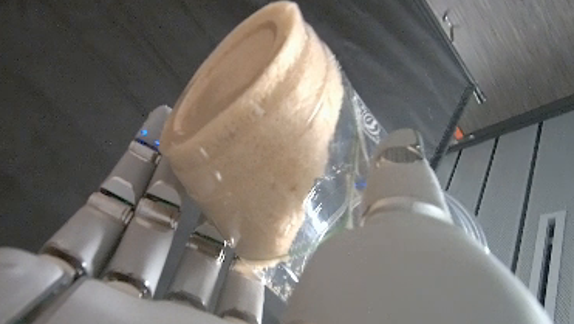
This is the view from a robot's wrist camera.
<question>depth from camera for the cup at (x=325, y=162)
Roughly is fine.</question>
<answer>10 cm.</answer>
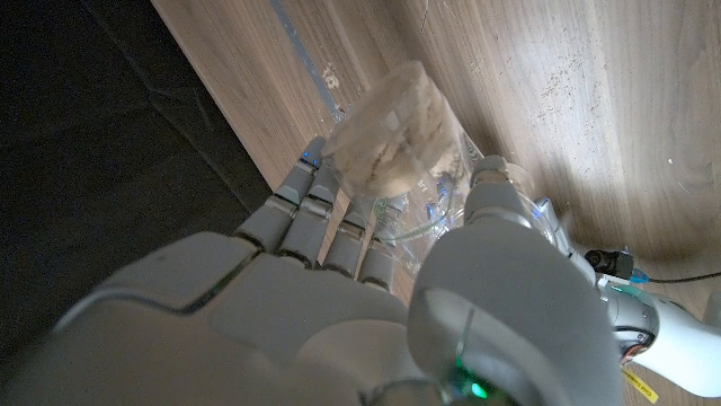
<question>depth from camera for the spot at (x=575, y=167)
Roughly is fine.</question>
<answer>35 cm.</answer>
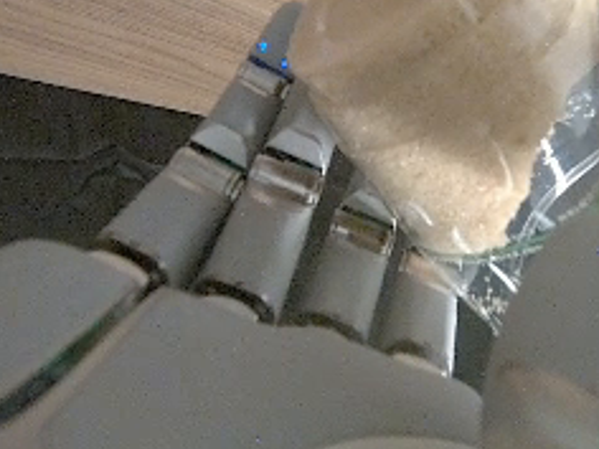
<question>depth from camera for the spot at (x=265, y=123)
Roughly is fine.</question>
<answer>12 cm.</answer>
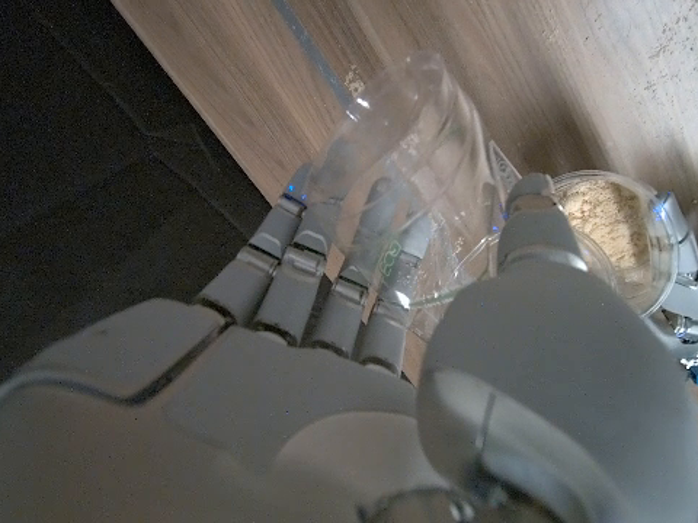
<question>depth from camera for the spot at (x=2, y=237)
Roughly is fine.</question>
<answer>41 cm.</answer>
